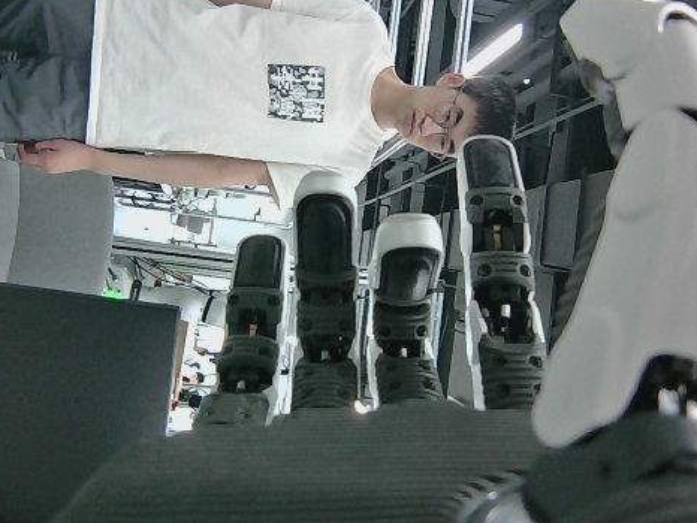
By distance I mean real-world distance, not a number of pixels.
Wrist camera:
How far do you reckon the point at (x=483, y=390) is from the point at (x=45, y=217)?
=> 185.7 cm
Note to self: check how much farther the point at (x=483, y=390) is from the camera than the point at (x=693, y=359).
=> 8.5 cm
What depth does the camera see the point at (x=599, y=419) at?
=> 10.1 cm
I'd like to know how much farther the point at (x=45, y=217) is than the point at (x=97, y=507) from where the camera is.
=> 172.6 cm
